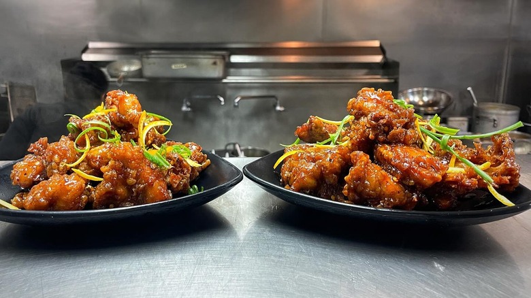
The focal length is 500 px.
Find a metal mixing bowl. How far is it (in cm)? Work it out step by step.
Pixel: (427, 99)
Edge pixels: (398, 96), (452, 102)
Span in pixels = √((452 - 398)² + (102 - 96)²) = 54 px
Actual span ≈ 29.7 cm
Depth = focal length × actual span / span in pixels = 500 × 29.7 / 54 = 275.0 cm
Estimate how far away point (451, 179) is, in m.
1.156
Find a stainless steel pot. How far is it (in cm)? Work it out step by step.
Pixel: (494, 116)
Edge pixels: (472, 122), (519, 111)
Span in pixels = √((519 - 472)² + (122 - 111)²) = 48 px
Actual span ≈ 24.8 cm
Depth = focal length × actual span / span in pixels = 500 × 24.8 / 48 = 258.3 cm
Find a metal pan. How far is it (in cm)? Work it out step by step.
Pixel: (124, 69)
Edge pixels: (108, 73), (141, 64)
Span in pixels = √((141 - 108)² + (73 - 64)²) = 34 px
Actual span ≈ 18.5 cm
Depth = focal length × actual span / span in pixels = 500 × 18.5 / 34 = 272.1 cm
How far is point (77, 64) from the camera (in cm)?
274.2
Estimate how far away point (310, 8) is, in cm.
278.7
